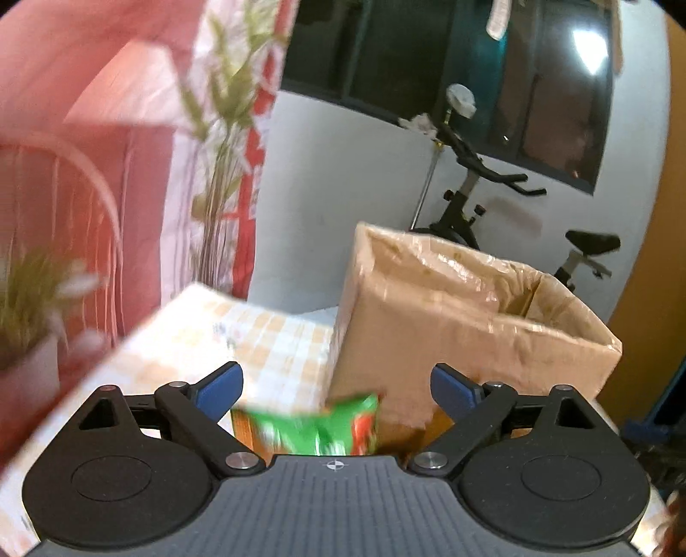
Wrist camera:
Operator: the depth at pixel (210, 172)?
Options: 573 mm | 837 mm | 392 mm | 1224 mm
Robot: 573 mm
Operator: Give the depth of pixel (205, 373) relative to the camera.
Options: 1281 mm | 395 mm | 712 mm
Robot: 395 mm
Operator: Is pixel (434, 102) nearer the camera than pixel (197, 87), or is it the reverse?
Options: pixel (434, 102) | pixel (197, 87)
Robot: pixel (197, 87)
